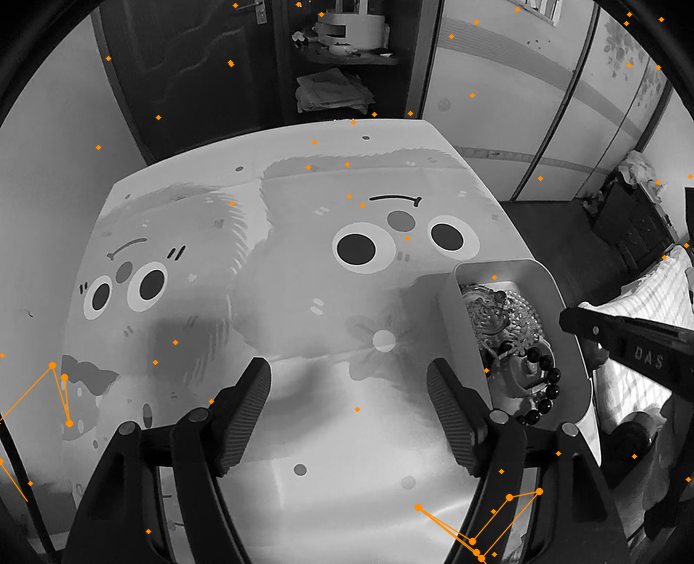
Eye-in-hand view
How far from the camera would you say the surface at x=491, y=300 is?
23.3 cm.
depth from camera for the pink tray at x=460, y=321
20.9 cm.
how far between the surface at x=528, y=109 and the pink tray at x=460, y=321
114.8 cm.
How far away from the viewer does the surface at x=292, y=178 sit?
33.5 cm.
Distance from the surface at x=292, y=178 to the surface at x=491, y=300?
28.9 cm.
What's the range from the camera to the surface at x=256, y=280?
26.0 cm.
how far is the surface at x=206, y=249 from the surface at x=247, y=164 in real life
16.4 cm.
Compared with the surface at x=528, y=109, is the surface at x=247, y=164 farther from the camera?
No.
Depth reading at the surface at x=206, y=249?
27.7 cm.
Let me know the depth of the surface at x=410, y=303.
25.3 cm.
